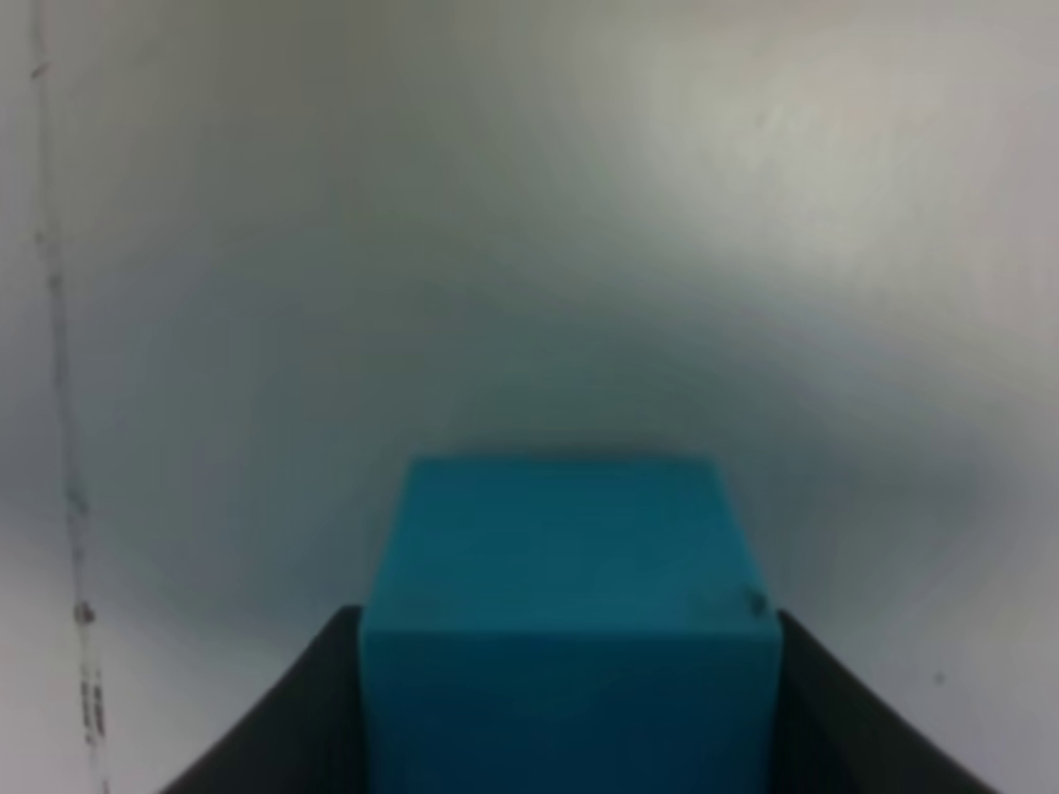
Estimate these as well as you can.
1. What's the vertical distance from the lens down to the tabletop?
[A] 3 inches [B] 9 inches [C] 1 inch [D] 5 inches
D
